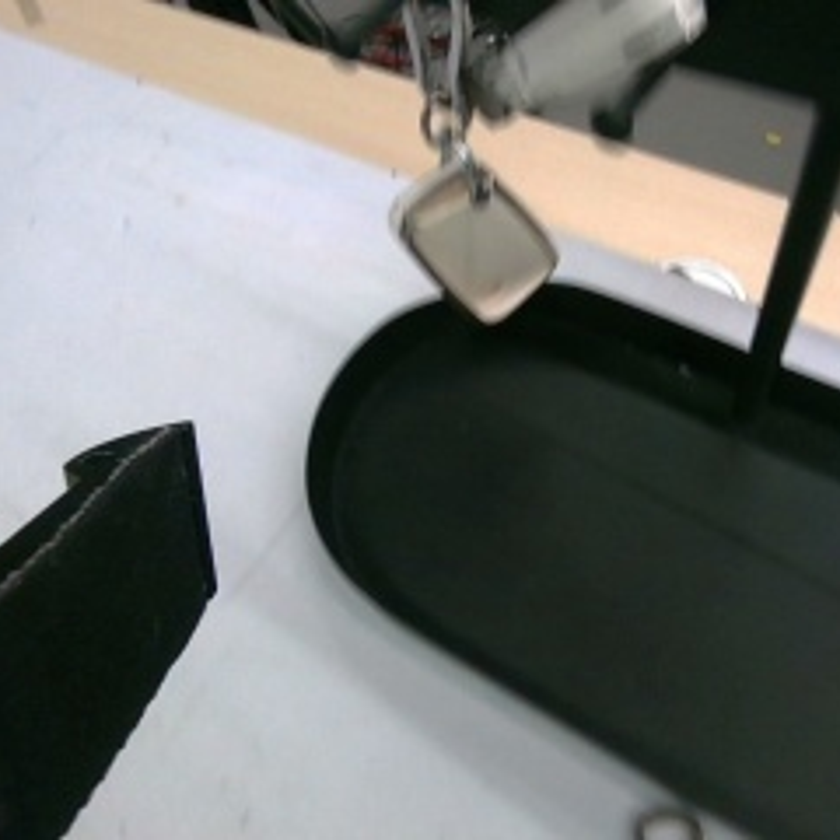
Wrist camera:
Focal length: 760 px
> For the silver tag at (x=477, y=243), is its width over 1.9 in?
No.
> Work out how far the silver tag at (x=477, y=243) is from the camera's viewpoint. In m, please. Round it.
0.25 m.
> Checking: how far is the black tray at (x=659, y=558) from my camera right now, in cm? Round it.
29 cm.
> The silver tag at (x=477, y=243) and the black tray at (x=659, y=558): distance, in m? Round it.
0.13 m.
